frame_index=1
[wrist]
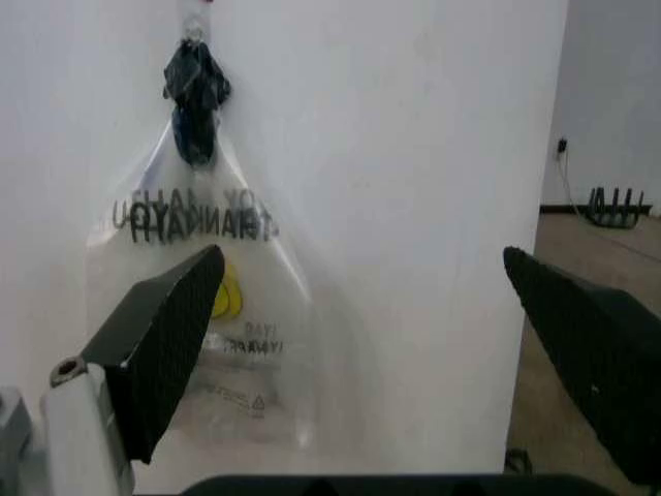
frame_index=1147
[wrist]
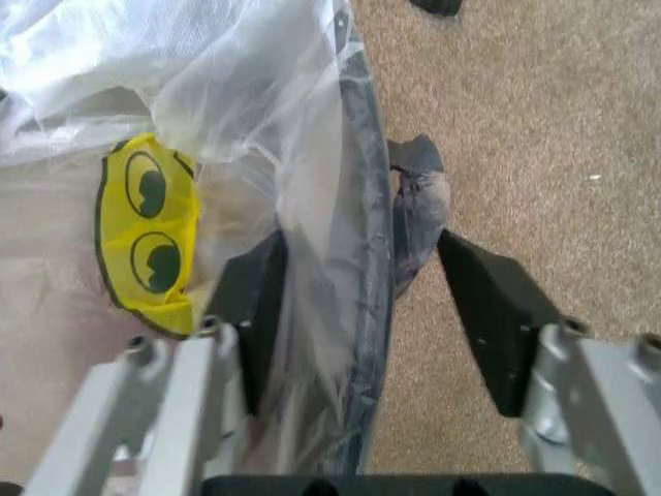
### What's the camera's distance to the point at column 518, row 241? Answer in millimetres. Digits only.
316

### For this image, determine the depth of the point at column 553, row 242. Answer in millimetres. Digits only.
309

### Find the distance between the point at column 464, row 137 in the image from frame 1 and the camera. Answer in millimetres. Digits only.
490

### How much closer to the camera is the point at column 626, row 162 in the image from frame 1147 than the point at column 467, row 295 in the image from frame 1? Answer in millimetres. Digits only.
237

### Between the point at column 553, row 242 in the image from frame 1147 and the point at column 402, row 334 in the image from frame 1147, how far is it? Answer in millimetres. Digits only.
154

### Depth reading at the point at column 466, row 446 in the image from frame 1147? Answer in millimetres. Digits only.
304

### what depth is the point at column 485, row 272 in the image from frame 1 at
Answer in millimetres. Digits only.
534

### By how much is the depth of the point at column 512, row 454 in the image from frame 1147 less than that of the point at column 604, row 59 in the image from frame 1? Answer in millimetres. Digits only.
2019

